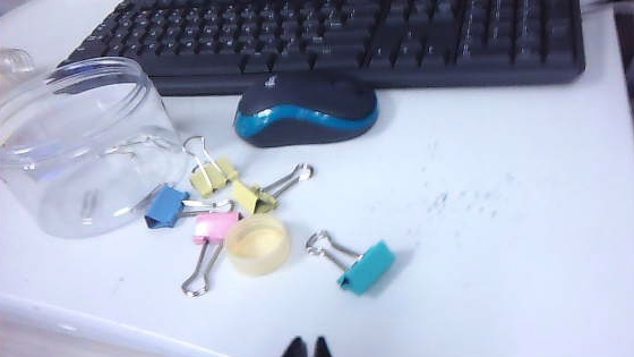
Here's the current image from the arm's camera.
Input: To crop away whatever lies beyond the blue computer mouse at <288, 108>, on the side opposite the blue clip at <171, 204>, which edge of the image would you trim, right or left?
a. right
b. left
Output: a. right
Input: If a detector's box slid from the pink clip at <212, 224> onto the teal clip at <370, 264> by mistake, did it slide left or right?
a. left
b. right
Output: b. right
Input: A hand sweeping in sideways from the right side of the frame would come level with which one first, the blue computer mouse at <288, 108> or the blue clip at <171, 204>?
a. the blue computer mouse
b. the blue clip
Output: a. the blue computer mouse
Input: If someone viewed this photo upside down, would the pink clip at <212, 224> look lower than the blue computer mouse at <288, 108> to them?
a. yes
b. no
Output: b. no
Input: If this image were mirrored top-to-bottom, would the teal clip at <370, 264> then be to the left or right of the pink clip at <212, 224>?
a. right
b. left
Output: a. right
